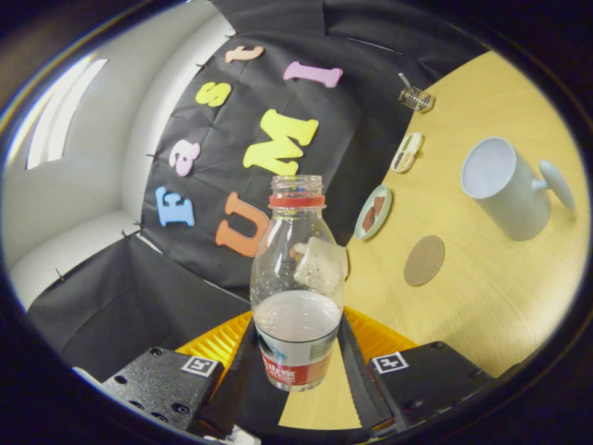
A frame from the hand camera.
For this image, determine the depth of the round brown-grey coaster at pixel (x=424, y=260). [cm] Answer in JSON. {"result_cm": 29.8}
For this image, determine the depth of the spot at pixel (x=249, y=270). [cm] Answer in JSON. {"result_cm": 99.9}
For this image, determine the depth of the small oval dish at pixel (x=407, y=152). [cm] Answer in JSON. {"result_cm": 55.4}
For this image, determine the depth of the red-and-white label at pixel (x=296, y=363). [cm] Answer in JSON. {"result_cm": 10.0}
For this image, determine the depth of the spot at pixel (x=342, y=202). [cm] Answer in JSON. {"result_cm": 83.4}
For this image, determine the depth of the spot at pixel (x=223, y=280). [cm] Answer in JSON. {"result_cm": 105.0}
